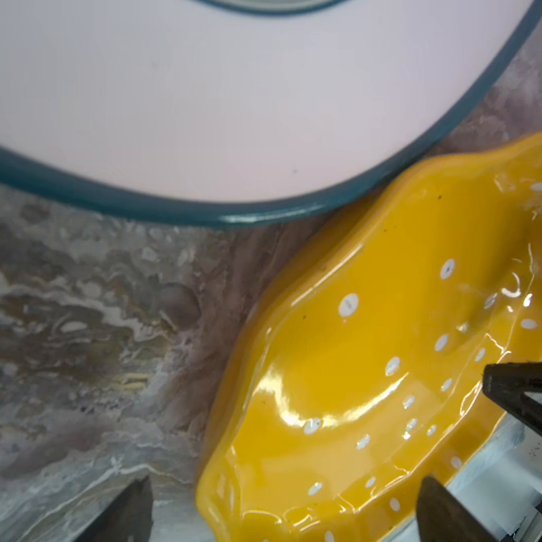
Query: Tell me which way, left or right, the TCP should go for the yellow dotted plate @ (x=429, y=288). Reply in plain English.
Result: The yellow dotted plate @ (x=429, y=288) is positioned to the gripper's right.
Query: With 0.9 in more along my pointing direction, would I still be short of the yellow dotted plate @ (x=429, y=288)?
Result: Yes
